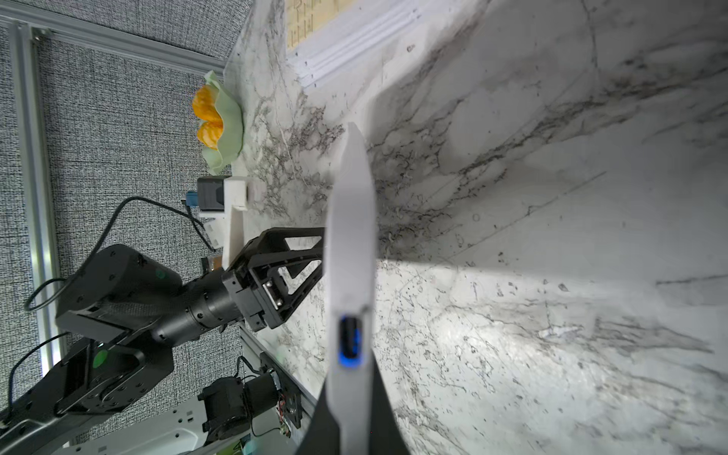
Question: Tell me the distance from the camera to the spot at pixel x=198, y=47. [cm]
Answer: 72 centimeters.

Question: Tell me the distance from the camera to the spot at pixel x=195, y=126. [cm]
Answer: 77 centimeters.

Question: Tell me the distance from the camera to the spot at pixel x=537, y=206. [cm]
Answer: 17 centimeters.

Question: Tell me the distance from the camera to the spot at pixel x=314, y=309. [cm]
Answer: 41 centimeters.

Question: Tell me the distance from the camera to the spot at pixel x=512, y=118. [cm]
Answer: 17 centimeters.

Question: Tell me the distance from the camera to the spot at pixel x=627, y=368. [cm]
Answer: 14 centimeters.

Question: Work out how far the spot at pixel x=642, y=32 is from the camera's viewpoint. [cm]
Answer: 12 centimeters.

